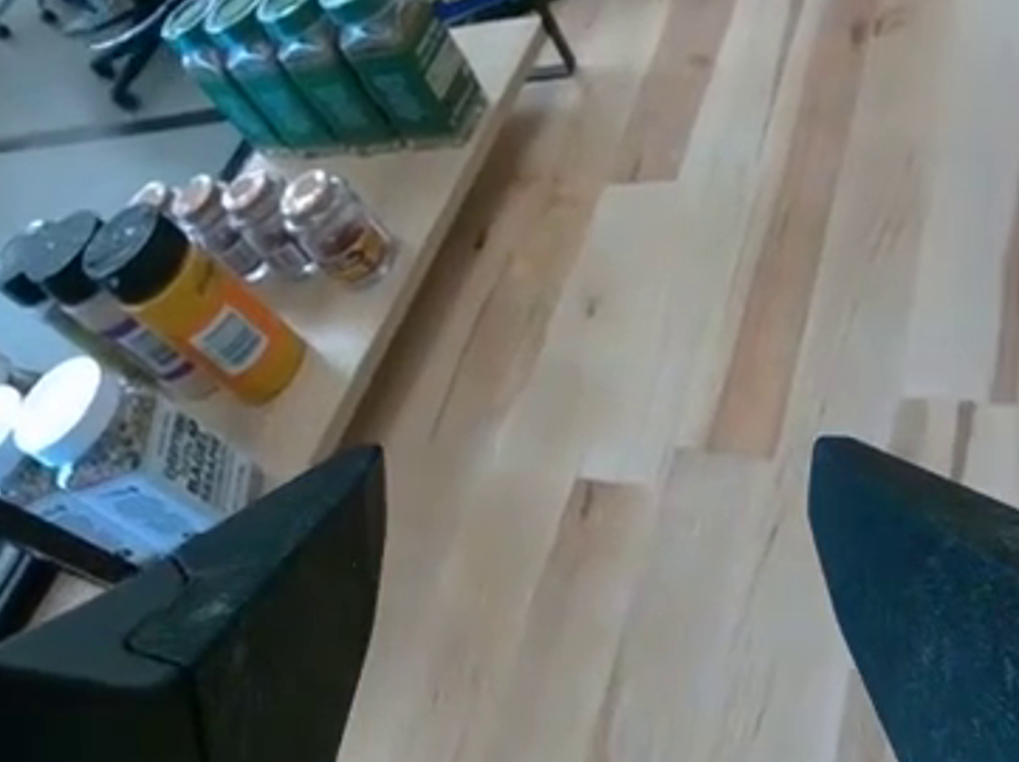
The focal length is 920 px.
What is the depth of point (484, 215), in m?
0.56
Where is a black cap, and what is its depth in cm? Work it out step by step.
Position in the image: (136, 252)
Edges: (108, 288), (164, 220)
Size in pixels = sqrt((164 - 108)^2 + (288 - 220)^2) = 88 px
Physical size ≈ 3.9 cm
Depth = focal length * physical size / size in pixels = 920 * 3.9 / 88 = 40.8 cm
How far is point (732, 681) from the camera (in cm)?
33.5
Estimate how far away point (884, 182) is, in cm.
43.6
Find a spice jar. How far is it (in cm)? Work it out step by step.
Position in the image: (255, 190)
Edges: (244, 172), (283, 275)
Size in pixels = sqrt((283 - 244)^2 + (275 - 172)^2) = 110 px
Physical size ≈ 6.1 cm
Depth = focal length * physical size / size in pixels = 920 * 6.1 / 110 = 51.0 cm
